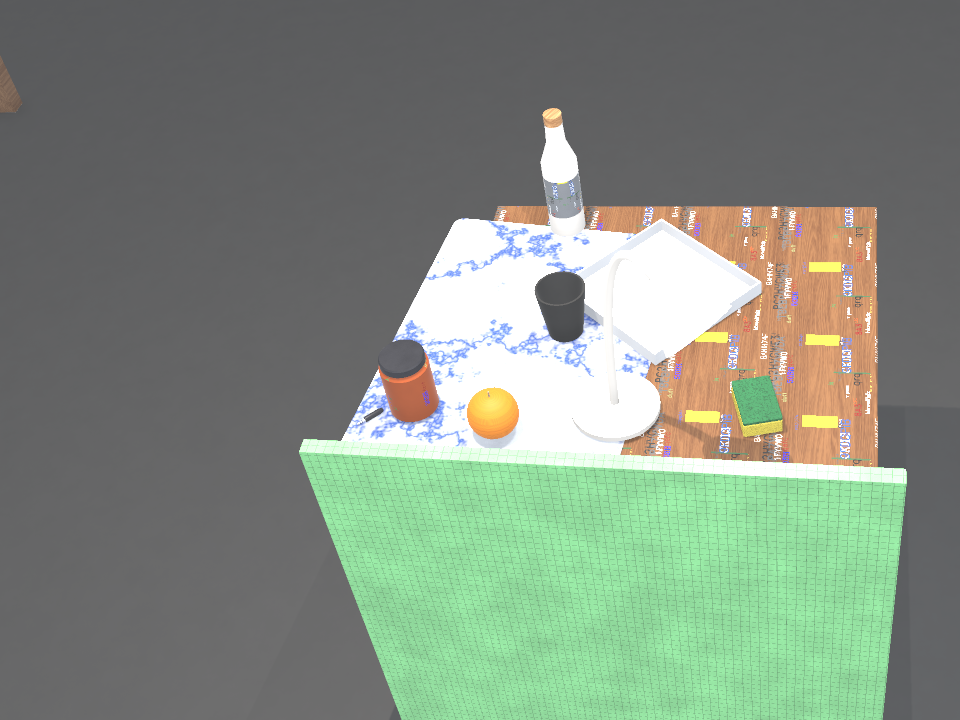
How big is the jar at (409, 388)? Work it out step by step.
True span ≈ 12.5 cm
Edges: (396, 341), (419, 420)
Apparent span = sqrt((419 - 396)^2 + (420 - 341)^2) = 82 px
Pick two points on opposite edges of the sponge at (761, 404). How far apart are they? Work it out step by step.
True span ≈ 6.2 cm
Edges: (736, 411), (777, 400)
Apparent span = sqrt((777 - 736)^2 + (411 - 400)^2) = 42 px
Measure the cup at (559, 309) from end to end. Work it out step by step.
True span ≈ 10.9 cm
Edges: (559, 271), (559, 341)
Apparent span = 341 - 271 = 70 px
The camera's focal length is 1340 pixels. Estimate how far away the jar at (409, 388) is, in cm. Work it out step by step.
Depth = focal length * true span / apparent span = 1340 * 12.5 / 82 = 204.3 cm
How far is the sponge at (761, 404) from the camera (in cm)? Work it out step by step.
Depth = focal length * true span / apparent span = 1340 * 6.2 / 42 = 197.8 cm
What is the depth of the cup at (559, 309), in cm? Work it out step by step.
Depth = focal length * true span / apparent span = 1340 * 10.9 / 70 = 208.7 cm
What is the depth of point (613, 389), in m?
1.934
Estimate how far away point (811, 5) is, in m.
3.839
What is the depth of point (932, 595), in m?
2.413
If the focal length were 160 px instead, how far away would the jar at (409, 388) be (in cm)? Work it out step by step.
Depth = focal length * true span / apparent span = 160 * 12.5 / 82 = 24.4 cm
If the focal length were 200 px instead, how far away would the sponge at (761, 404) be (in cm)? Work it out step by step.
Depth = focal length * true span / apparent span = 200 * 6.2 / 42 = 29.5 cm
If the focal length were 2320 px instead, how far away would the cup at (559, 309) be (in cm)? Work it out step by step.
Depth = focal length * true span / apparent span = 2320 * 10.9 / 70 = 361.3 cm
